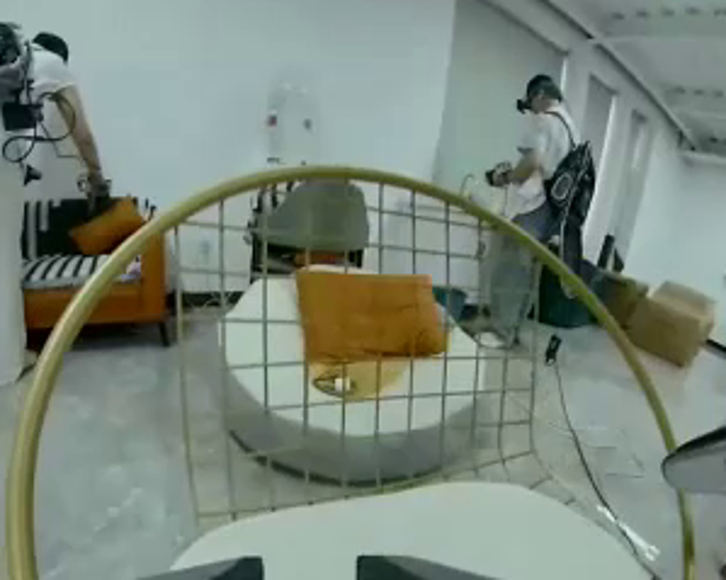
Need the camera-distance difference: the spot at pixel x=605, y=217 minus the spot at pixel x=387, y=166. Answer in centimeters. Number only.
157
How far from the camera would you say the spot at pixel x=348, y=151 is (centimeters)? Number only.
238
How far off is the spot at pixel x=452, y=345 from whoever took this picture (centimeters)? Number only.
131
